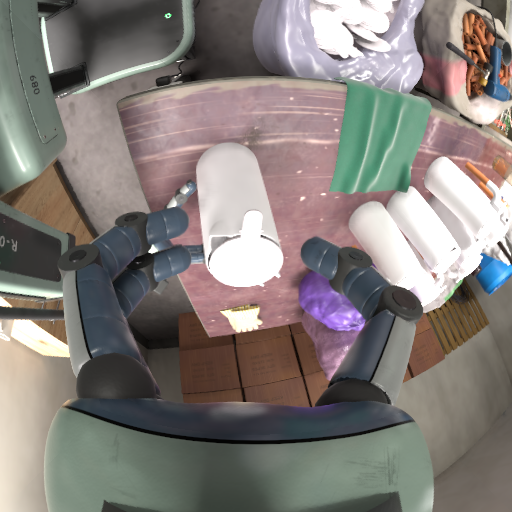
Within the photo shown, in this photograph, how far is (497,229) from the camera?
0.431 meters

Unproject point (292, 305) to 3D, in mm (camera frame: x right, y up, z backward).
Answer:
(164, -223, -999)

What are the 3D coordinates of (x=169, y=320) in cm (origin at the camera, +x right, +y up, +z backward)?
(-98.3, -73.3, -238.8)

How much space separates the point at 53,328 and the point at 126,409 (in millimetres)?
1193

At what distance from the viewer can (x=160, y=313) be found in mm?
2236

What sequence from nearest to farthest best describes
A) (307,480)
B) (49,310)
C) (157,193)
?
(307,480)
(49,310)
(157,193)

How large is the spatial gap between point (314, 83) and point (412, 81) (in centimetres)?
36.0

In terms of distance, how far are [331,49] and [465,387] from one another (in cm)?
429.1

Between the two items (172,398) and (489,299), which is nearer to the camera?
(172,398)

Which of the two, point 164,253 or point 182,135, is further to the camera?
point 182,135

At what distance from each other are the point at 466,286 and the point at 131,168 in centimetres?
488.4

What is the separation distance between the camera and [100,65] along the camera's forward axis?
449mm

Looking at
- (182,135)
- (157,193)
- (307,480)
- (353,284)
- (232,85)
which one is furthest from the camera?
(157,193)

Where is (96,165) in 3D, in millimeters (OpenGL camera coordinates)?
(-867, 492, -956)

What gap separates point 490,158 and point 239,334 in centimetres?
229.4

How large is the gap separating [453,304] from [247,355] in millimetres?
3500

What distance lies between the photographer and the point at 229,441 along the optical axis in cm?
2.5

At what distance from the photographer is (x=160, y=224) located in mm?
98

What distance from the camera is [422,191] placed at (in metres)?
0.589

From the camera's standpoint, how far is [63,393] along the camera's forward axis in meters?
0.953

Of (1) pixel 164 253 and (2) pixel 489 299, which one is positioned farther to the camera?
(2) pixel 489 299

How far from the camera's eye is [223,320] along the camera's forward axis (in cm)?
99.1

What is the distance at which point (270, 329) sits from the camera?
218.0 centimetres
